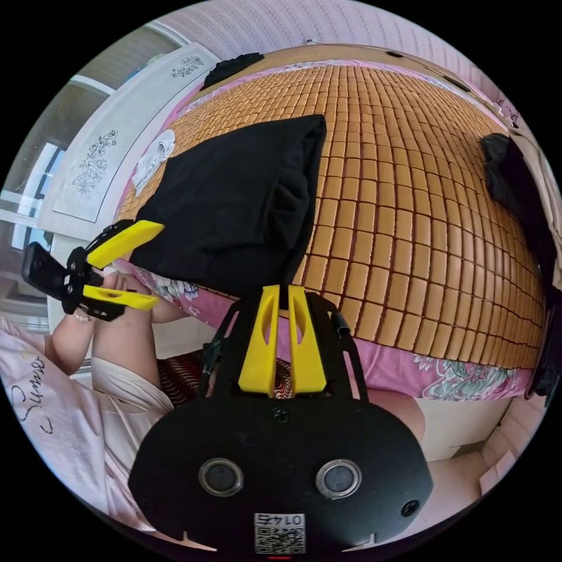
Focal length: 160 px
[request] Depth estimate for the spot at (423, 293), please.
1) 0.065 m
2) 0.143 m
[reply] 2)
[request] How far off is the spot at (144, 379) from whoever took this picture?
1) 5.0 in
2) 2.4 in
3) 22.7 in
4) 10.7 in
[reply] 4)
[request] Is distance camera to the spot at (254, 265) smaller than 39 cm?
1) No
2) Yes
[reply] 2)
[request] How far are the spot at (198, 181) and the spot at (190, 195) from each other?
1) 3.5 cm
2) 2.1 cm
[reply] 1)
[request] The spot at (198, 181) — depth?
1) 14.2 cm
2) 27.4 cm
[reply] 2)
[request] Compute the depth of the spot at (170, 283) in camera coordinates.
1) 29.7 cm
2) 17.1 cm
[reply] 1)
